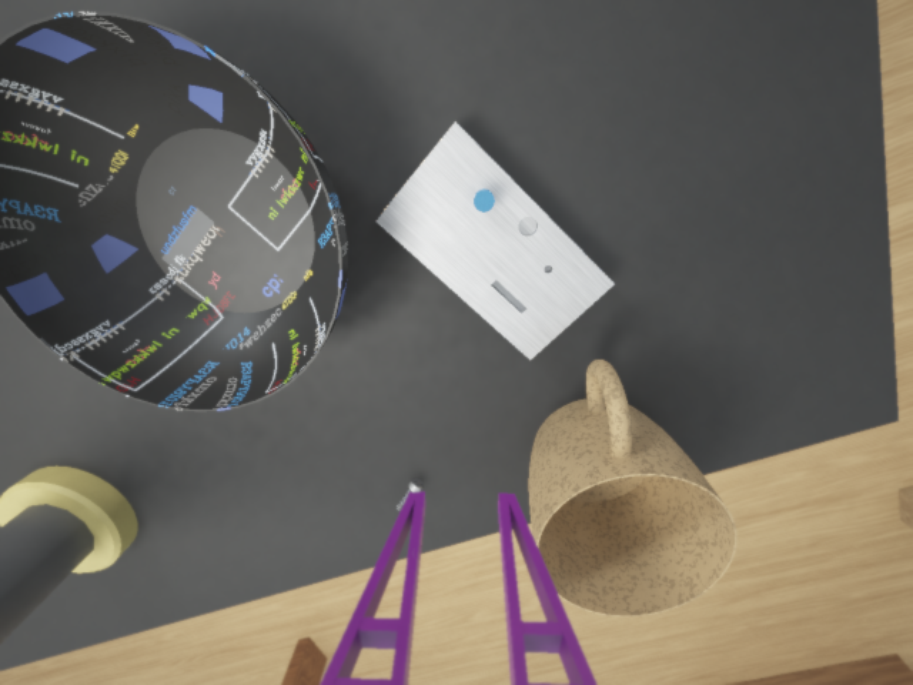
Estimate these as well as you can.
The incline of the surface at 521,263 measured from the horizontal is 0 degrees.
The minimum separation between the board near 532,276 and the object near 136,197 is 2 cm.
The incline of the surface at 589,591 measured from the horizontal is 89 degrees.
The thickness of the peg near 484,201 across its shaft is 1 cm.
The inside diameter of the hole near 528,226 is 1 cm.
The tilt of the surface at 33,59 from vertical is 10 degrees.
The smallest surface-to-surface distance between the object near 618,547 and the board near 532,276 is 2 cm.
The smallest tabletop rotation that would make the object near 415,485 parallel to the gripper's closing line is 60 degrees.
